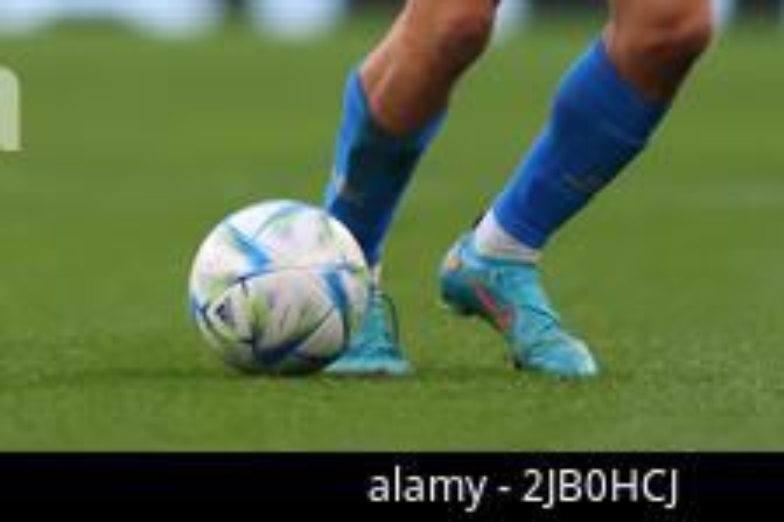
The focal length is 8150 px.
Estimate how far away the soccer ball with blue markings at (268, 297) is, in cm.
1385.2
